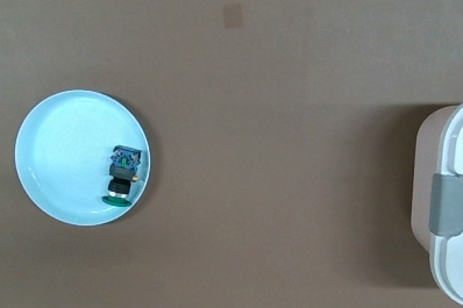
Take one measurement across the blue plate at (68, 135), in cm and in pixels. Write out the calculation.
True size: about 18.2 cm
Opposite edges: (82, 91), (82, 224)
Apparent size = 224 - 91 = 133 px
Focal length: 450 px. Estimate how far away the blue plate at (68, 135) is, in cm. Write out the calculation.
Distance from the camera = focal length * true size / apparent size = 450 * 18.2 / 133 = 61.6 cm
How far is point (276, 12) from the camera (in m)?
0.579
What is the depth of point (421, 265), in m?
0.627
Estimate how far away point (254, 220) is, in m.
0.627
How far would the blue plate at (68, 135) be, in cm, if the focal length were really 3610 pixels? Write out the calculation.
Distance from the camera = focal length * true size / apparent size = 3610 * 18.2 / 133 = 494.0 cm
